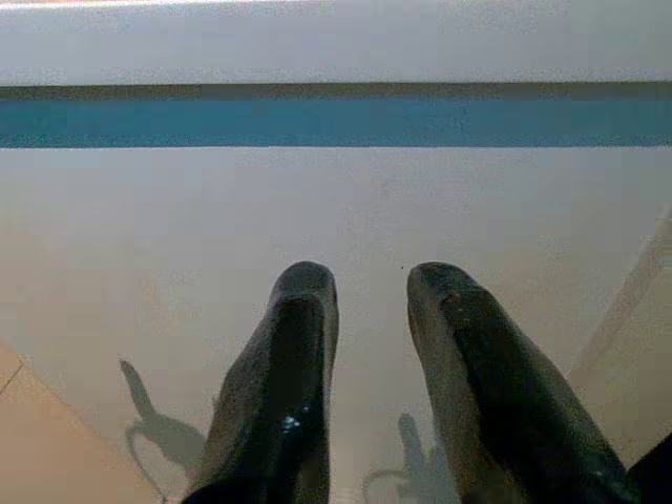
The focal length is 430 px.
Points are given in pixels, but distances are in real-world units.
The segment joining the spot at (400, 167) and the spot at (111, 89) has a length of 15.7cm.
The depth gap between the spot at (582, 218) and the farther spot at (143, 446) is 36.3cm.
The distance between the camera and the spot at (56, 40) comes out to 19.1cm.
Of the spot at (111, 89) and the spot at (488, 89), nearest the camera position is the spot at (488, 89).
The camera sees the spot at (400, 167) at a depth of 23.1cm.
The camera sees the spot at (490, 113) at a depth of 20.1cm.
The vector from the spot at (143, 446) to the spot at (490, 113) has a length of 63.2cm.
